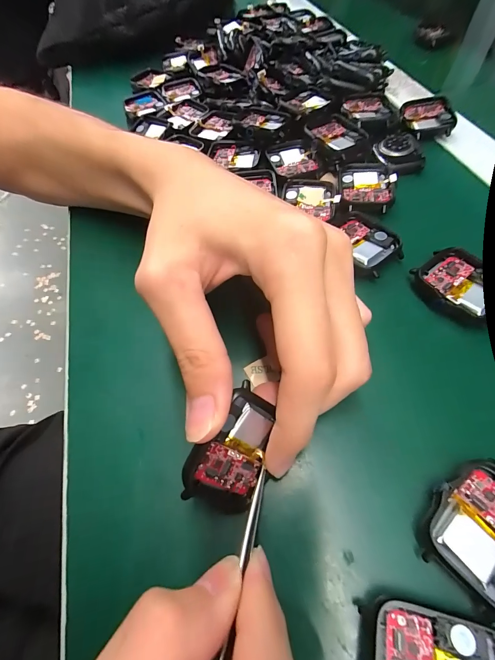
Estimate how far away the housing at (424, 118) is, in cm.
25.2
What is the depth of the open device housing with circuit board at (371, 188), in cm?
21.5
